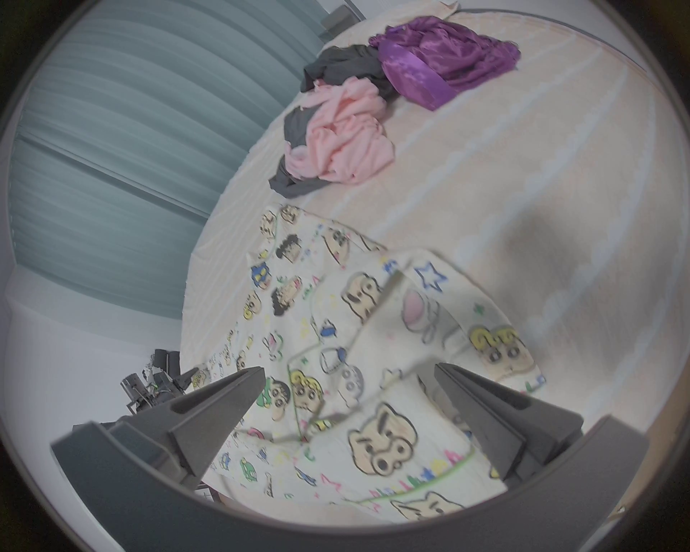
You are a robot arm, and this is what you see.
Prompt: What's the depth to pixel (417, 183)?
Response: Roughly 17.9 centimeters.

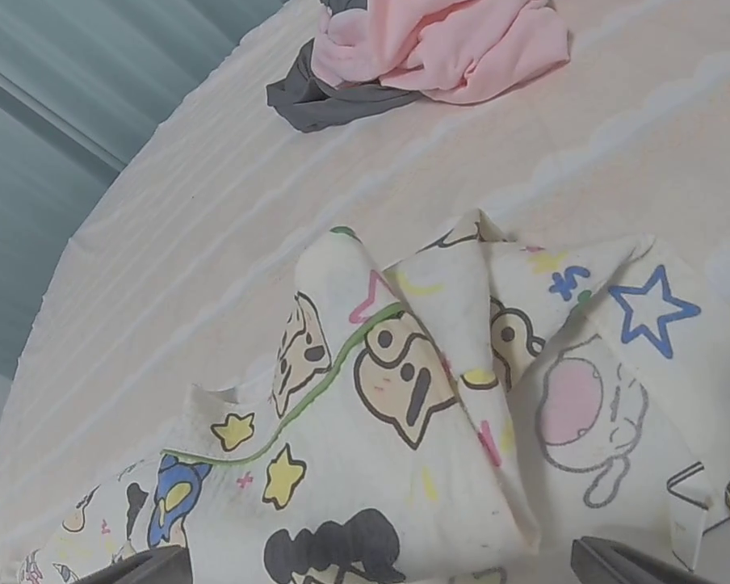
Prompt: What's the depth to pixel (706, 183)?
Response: Roughly 11.9 centimeters.

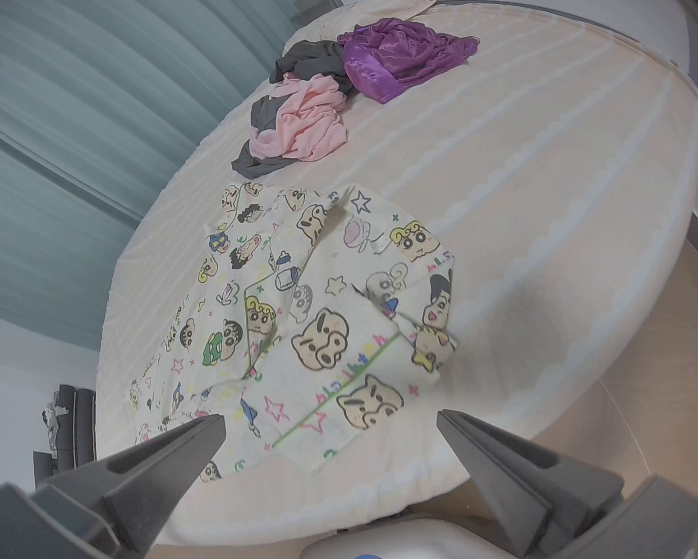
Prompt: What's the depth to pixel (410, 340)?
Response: Roughly 15.5 centimeters.

